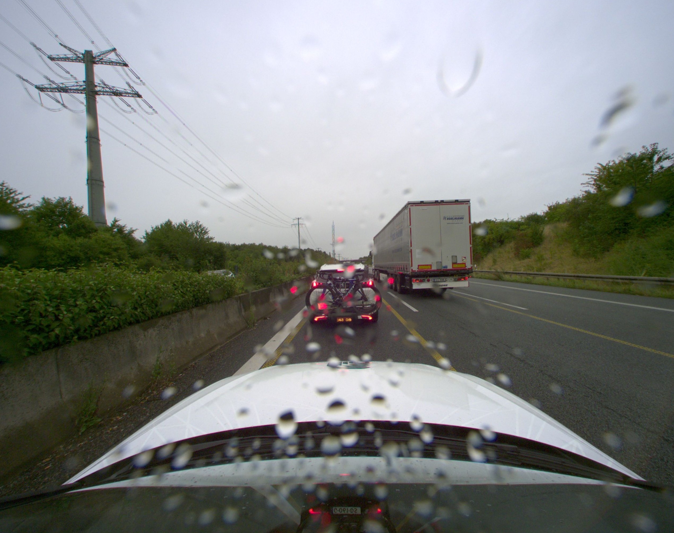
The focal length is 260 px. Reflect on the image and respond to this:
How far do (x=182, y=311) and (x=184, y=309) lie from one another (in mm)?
141

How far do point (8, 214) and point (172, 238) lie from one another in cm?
2093

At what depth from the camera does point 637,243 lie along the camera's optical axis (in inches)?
601

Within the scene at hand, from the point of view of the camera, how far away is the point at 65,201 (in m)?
31.2

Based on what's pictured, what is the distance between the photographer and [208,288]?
5.08 m

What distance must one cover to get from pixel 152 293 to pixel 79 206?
134ft

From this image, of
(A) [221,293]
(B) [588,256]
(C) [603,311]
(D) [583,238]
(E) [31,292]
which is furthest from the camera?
(D) [583,238]

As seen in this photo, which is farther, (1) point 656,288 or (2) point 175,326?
(1) point 656,288

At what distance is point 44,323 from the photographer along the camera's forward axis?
7.90ft

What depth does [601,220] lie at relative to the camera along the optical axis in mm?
21050

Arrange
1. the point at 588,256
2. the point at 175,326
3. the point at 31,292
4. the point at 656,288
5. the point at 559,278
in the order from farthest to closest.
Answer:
the point at 588,256 → the point at 559,278 → the point at 656,288 → the point at 175,326 → the point at 31,292

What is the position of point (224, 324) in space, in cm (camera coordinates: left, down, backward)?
(235, 120, -550)

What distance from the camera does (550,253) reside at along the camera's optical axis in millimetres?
23738

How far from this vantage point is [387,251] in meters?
16.1

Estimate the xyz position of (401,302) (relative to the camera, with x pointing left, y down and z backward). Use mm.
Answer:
(-2525, 1398, -10041)

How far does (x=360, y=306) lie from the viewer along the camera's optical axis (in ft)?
19.7

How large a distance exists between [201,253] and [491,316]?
146 ft

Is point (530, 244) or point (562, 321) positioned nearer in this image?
point (562, 321)

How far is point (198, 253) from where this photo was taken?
4240 centimetres

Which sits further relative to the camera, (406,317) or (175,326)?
(406,317)

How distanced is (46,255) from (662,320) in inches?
1362

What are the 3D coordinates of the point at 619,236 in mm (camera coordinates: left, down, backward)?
(-21373, -2235, -18778)

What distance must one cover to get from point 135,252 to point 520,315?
147 feet
